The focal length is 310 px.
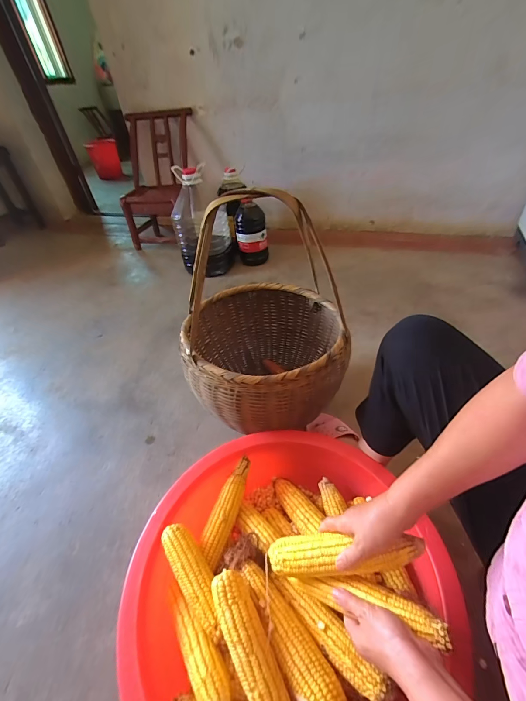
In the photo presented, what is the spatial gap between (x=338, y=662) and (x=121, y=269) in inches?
69.55

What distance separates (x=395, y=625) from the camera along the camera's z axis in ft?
1.138

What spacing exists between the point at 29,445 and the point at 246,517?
2.305ft

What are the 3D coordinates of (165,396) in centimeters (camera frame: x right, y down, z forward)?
(-31.1, 14.8, 97.7)

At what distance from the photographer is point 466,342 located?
1.372 feet

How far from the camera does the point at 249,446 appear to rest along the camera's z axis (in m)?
0.681

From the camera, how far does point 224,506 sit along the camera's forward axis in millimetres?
612

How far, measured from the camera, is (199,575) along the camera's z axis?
0.506 meters

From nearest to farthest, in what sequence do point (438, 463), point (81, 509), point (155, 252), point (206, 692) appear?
point (438, 463)
point (206, 692)
point (81, 509)
point (155, 252)

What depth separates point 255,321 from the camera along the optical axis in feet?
3.195

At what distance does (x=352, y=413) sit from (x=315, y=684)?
1.816ft

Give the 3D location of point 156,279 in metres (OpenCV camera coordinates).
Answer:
(-0.560, -0.371, 1.607)

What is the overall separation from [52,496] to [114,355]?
20.35 inches

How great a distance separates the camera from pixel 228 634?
431mm

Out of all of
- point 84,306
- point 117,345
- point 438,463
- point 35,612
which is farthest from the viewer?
point 84,306

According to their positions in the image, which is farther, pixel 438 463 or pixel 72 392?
pixel 72 392

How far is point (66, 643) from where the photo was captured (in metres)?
0.569

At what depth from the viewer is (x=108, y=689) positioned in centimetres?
52.5

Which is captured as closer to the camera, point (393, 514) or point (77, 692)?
point (393, 514)

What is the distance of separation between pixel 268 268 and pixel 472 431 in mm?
1352

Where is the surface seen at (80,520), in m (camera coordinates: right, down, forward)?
(-0.431, 0.401, 0.728)

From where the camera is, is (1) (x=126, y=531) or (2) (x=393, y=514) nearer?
(2) (x=393, y=514)

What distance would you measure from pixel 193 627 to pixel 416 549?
36.4cm
